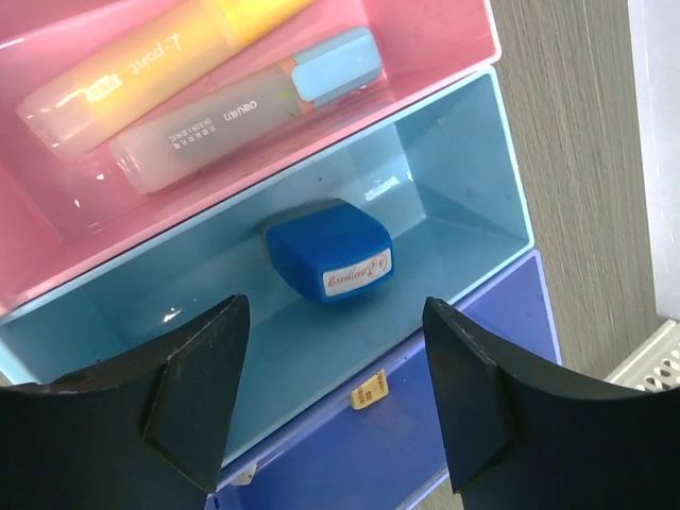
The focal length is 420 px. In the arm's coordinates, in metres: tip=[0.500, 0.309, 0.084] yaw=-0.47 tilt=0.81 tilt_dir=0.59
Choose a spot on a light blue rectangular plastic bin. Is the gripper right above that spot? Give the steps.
Light blue rectangular plastic bin: at (468, 158)
Spot straight below the gripper: (318, 295)
Gap right in the picture ≈ 0.066 m
Gap up in the picture ≈ 0.053 m
Picture right, in the arm's axes = (cos(yaw), sin(yaw)) = (cos(-0.47), sin(-0.47)) = (0.892, -0.453)
Picture up, in the arm's axes = (-sin(yaw), cos(yaw)) = (0.453, 0.892)
Move = gap right × picture right + gap up × picture up = 0.066 × (0.892, -0.453) + 0.053 × (0.453, 0.892) = (0.083, 0.017) m
New position = tip + move = (0.500, 0.309) + (0.083, 0.017) = (0.583, 0.326) m
Distance to move = √(0.083² + 0.017²) = 0.085 m
Lined up (within 0.02 m)? 0.085 ≥ 0.02, so no
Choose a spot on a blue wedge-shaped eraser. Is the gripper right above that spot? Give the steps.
Blue wedge-shaped eraser: at (327, 254)
Spot straight below the gripper: (318, 295)
Gap right in the picture ≈ 0.005 m
Gap up in the picture ≈ 0.015 m
Picture right, in the arm's axes = (cos(yaw), sin(yaw)) = (cos(-0.47), sin(-0.47)) = (0.892, -0.453)
Picture up, in the arm's axes = (-sin(yaw), cos(yaw)) = (0.453, 0.892)
Move = gap right × picture right + gap up × picture up = 0.005 × (0.892, -0.453) + 0.015 × (0.453, 0.892) = (0.011, 0.011) m
New position = tip + move = (0.500, 0.309) + (0.011, 0.011) = (0.511, 0.320) m
Distance to move = √(0.011² + 0.011²) = 0.016 m
Lined up (within 0.02 m)? 0.016 < 0.02, so yes
